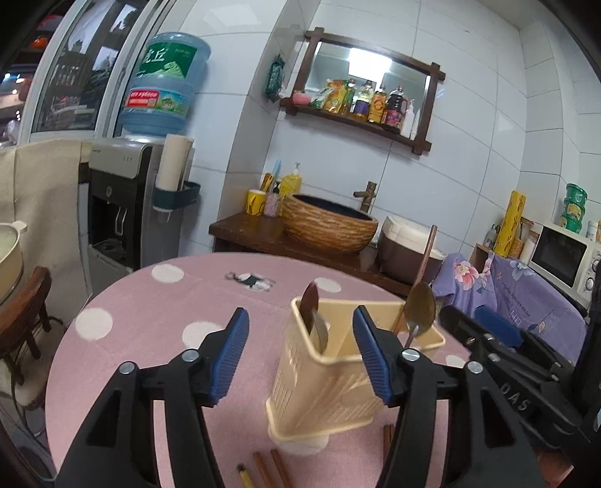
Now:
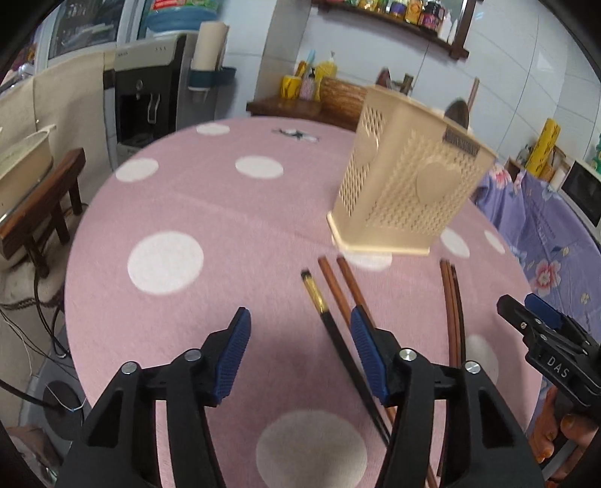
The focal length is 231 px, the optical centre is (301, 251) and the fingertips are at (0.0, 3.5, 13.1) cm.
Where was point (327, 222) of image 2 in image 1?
[265, 410]
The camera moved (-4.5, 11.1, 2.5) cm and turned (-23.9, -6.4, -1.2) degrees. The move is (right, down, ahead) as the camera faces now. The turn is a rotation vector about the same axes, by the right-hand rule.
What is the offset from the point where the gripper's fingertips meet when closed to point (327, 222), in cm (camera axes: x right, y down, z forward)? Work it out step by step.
Same point in image 1: (265, 410)
Lens distortion: too large to triangulate
Depth by eye ≈ 25.5 cm
Right of the camera ≈ 3.0 cm
Down from the camera ≈ -3.3 cm
Offset = (right, down, depth) − fingertips = (3.0, -3.3, 25.5) − (0.0, 3.5, 13.1) = (3.0, -6.8, 12.4) cm
Would the fingertips close on that exact spot? no
